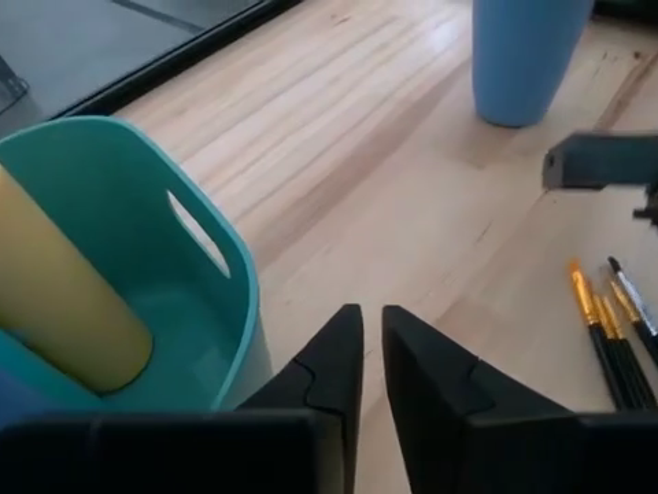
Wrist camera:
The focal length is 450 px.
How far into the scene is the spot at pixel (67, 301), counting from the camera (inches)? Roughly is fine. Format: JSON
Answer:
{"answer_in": 8}
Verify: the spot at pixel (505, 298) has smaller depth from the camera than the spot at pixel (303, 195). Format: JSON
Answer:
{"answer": true}
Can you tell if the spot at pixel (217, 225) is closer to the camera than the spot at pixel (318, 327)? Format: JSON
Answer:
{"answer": true}
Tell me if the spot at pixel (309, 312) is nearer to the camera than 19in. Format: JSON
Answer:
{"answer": true}
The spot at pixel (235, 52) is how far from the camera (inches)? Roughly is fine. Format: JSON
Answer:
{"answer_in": 19}
